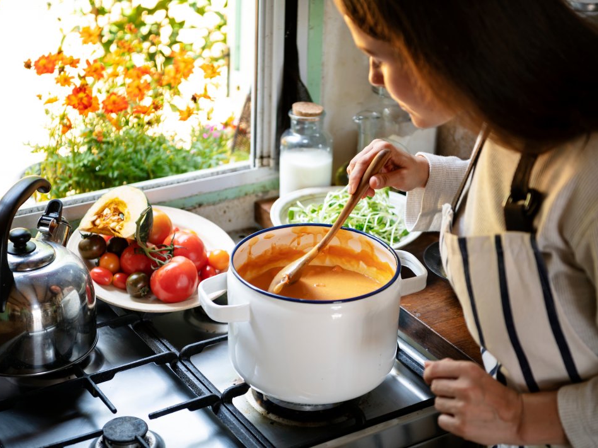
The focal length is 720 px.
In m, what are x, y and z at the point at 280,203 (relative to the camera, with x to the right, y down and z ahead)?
(-0.04, -0.04, 1.43)

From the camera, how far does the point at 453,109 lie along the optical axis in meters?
0.68

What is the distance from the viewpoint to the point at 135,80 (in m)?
1.44

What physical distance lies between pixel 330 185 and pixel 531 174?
85 centimetres

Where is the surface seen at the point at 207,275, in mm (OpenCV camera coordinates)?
(-159, 90, 1255)

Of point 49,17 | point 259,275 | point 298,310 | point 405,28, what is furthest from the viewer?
point 49,17

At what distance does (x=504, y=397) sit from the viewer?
72cm

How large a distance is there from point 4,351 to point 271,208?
60 cm

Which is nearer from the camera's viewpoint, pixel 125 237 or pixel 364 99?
pixel 125 237

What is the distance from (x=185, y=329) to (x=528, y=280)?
65 cm

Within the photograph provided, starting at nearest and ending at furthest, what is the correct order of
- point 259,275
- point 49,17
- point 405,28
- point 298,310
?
1. point 405,28
2. point 298,310
3. point 259,275
4. point 49,17

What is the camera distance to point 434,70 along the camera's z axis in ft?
2.13

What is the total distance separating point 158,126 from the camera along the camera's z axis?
4.92 feet

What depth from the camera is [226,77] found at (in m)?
1.59

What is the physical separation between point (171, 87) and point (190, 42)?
0.17 metres

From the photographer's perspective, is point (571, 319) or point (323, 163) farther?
point (323, 163)

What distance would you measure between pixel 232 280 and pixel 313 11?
2.35 feet

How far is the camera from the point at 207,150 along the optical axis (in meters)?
1.53

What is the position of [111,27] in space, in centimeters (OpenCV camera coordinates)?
(-41, -43, 157)

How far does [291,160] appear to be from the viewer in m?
1.44

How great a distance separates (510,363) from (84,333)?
0.60 metres

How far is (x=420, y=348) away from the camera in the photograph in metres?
1.15

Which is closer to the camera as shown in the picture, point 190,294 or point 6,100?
point 190,294
